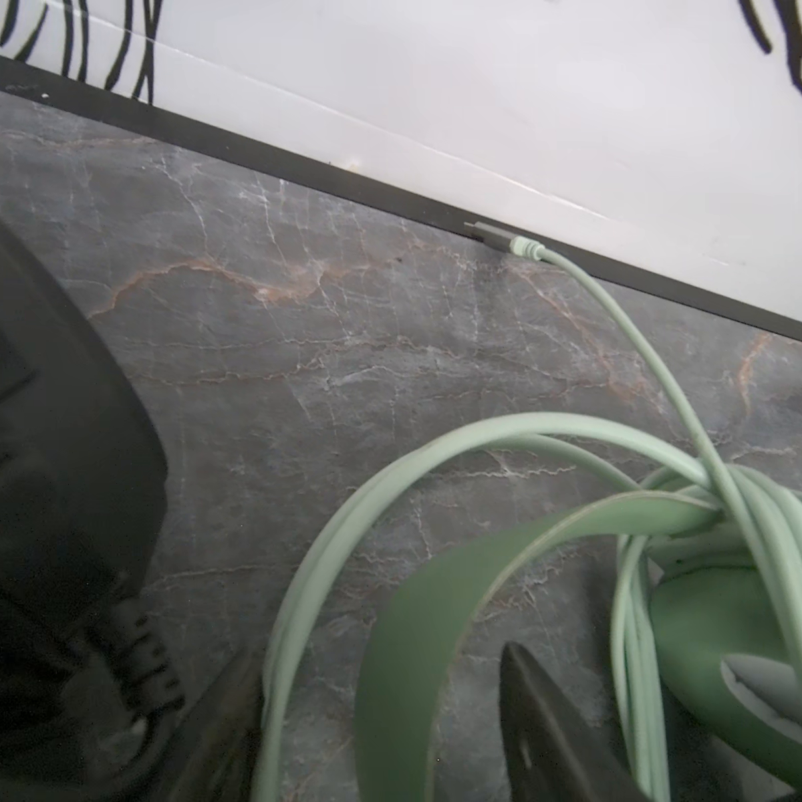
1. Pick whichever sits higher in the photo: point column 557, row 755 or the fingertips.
The fingertips.
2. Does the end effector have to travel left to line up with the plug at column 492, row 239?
Nope.
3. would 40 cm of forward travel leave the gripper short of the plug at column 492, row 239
Nope.
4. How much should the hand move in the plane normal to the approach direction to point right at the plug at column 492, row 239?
Right by 6.2 cm, up by 5.5 cm.
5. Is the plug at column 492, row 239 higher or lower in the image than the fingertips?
Higher.
